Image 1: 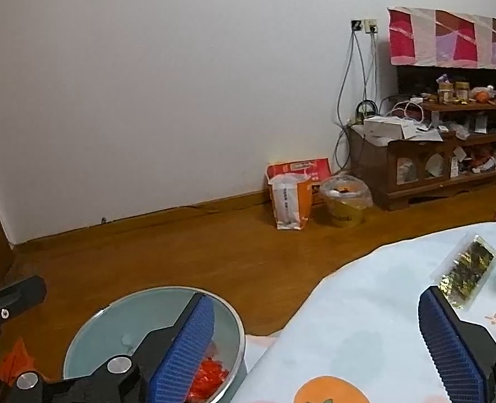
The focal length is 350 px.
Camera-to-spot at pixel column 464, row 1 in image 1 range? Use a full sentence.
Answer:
The spot at pixel column 464, row 1 in image 1 sits 6.0 ft from the camera.
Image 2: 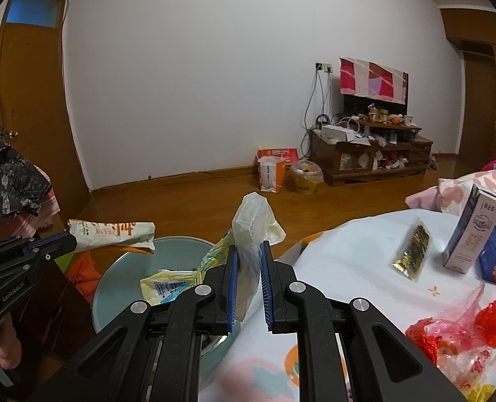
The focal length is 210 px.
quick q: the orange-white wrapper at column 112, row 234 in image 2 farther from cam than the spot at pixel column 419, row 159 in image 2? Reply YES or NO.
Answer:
NO
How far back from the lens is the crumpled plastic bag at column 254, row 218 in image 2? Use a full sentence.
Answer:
Along the camera's viewing axis, the crumpled plastic bag at column 254, row 218 in image 2 is 0.4 ft out.
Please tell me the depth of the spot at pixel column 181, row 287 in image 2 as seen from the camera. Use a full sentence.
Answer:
From the lens, the spot at pixel column 181, row 287 in image 2 is about 0.5 ft away.
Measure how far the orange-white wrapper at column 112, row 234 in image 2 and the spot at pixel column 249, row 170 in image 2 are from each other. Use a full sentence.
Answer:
distance from the orange-white wrapper at column 112, row 234 in image 2 to the spot at pixel column 249, row 170 in image 2 is roughly 6.0 ft
